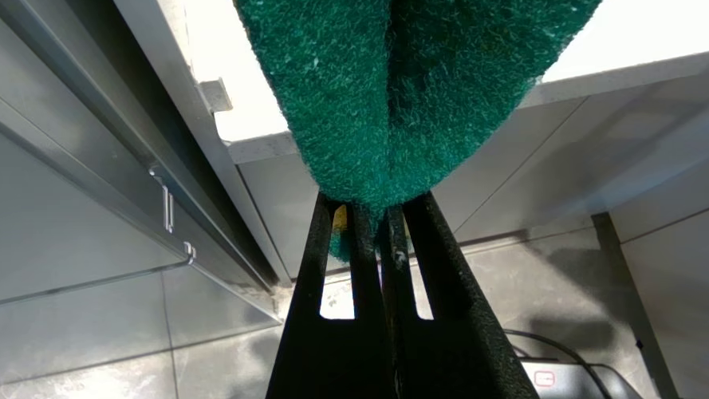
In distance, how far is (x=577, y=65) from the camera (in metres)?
0.41

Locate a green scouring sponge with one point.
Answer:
(407,30)

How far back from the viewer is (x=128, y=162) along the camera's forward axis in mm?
316

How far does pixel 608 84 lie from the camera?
1.406 ft

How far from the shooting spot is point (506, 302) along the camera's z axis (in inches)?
47.14

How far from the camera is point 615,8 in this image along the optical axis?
0.42 m

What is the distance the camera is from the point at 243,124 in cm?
36.9

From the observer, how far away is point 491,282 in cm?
121.1

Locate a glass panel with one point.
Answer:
(17, 222)
